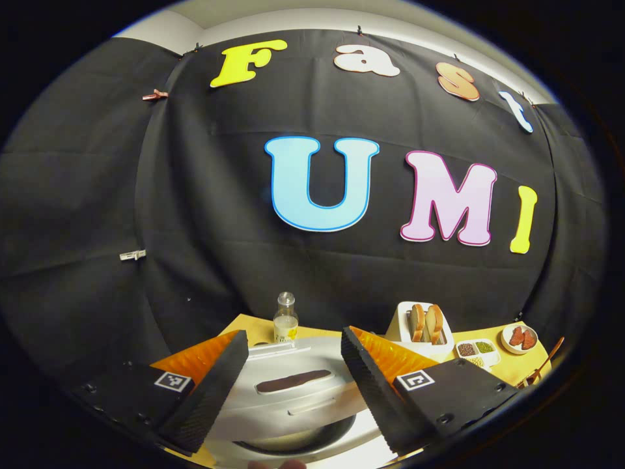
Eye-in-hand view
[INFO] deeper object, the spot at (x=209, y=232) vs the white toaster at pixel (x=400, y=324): the spot at (x=209, y=232)
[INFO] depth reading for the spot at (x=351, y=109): 507 millimeters
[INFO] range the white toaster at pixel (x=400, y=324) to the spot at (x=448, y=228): 361 millimeters
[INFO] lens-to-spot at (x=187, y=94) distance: 510 millimeters
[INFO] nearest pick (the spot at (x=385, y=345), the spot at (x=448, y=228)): the spot at (x=385, y=345)
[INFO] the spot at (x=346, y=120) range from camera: 516 millimeters
